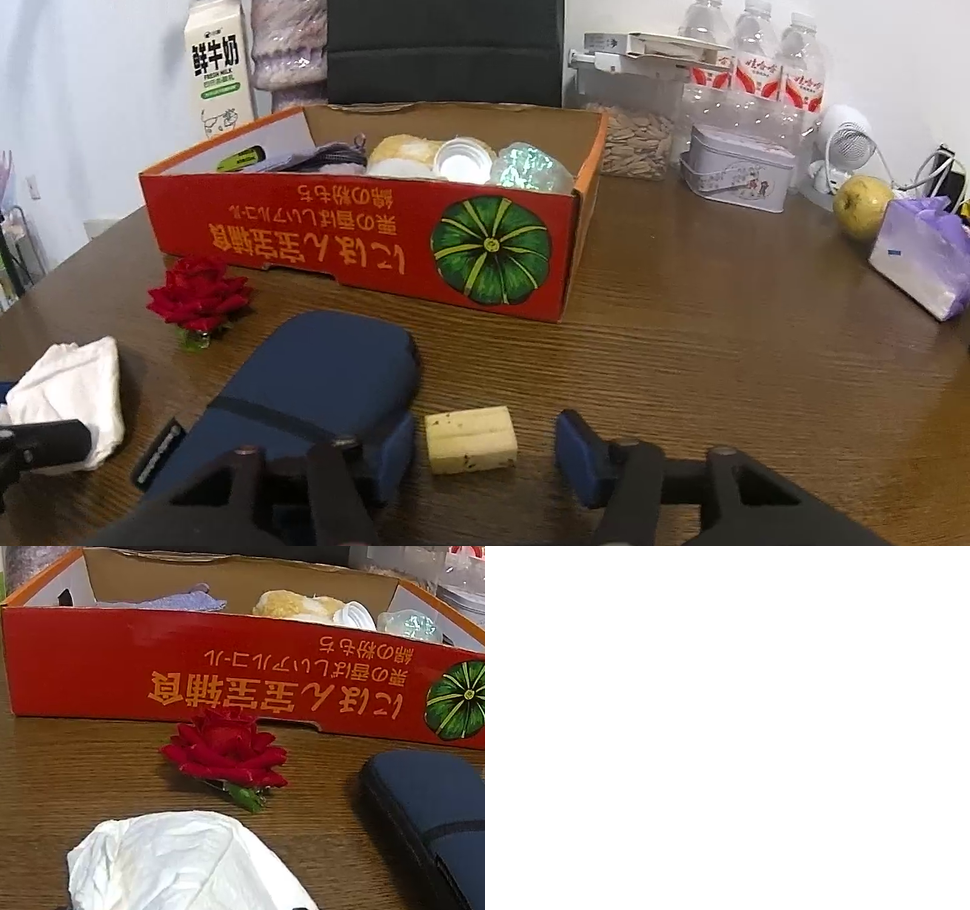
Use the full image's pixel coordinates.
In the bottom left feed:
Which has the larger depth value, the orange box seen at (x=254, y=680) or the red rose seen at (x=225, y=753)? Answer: orange box
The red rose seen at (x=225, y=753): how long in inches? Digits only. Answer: 2.1
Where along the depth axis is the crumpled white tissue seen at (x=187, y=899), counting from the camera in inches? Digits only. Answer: 5.2
